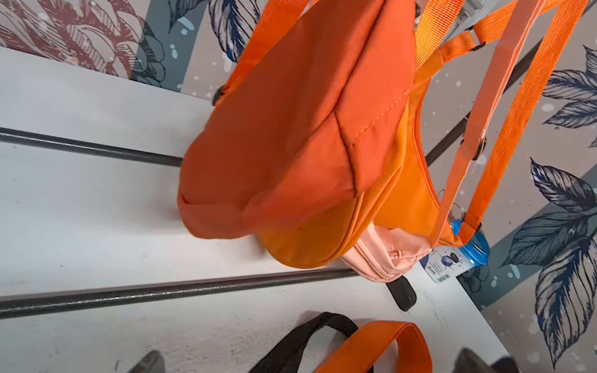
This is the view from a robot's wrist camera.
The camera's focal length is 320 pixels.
The surface at (544, 234) and the surface at (35, 164): which one is nearer to the camera?
the surface at (35, 164)
How far is the surface at (160, 137) beyond the surface at (81, 259) as seen from the camera?
17.4 cm
What's the camera's distance to the surface at (121, 239)?
35.7 cm
